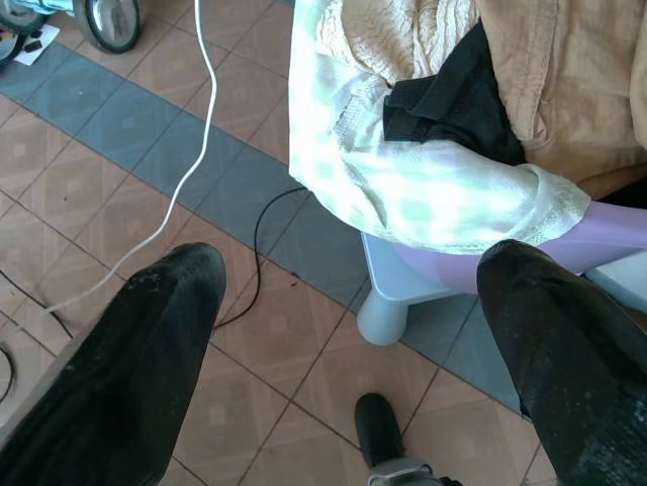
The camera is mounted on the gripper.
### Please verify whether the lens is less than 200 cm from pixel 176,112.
yes

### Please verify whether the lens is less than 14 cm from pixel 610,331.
yes

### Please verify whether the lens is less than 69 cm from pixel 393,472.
yes

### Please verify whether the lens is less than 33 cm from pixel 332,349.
no

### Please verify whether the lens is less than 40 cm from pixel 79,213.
no

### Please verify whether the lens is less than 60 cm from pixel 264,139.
no

